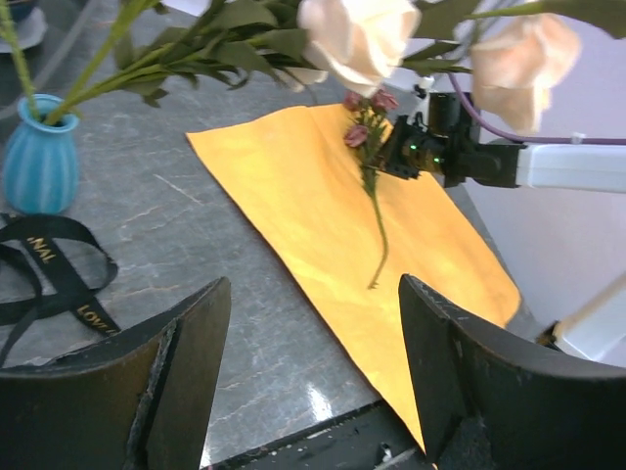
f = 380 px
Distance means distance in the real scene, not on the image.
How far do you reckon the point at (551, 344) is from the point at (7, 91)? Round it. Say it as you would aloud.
seventy-seven centimetres
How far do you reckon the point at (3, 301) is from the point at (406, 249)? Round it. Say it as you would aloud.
fifty-six centimetres
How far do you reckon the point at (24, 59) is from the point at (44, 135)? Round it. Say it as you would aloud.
twenty-four centimetres
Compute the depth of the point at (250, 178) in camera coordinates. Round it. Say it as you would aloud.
fifty-six centimetres
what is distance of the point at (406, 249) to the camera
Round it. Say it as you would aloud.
sixty-nine centimetres
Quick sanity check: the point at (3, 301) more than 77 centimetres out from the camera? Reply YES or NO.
NO
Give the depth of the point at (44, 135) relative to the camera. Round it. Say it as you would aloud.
thirty centimetres
